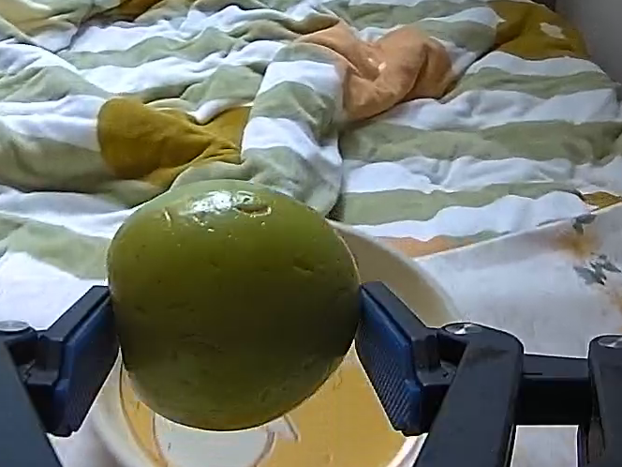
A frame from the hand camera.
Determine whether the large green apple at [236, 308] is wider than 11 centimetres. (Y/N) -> N.
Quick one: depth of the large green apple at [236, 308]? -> 11.9 centimetres or so.
